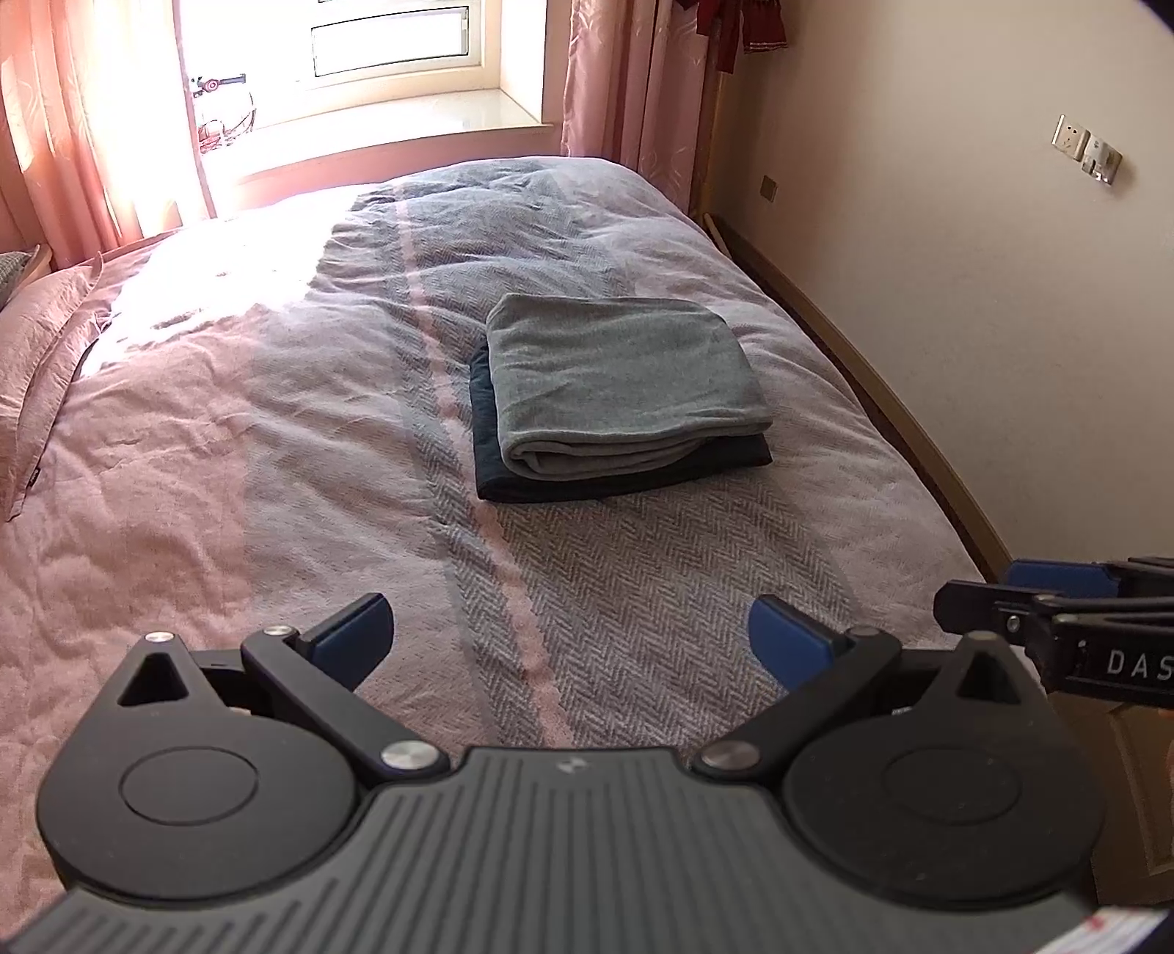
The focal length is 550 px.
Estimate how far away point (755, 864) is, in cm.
4.2
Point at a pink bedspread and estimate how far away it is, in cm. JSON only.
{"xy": [258, 452], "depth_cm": 59.3}
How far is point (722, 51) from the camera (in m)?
1.363
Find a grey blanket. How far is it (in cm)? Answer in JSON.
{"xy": [613, 385], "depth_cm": 59.6}
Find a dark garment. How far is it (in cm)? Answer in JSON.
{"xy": [719, 455], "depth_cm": 58.4}
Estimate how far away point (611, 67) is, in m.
1.397
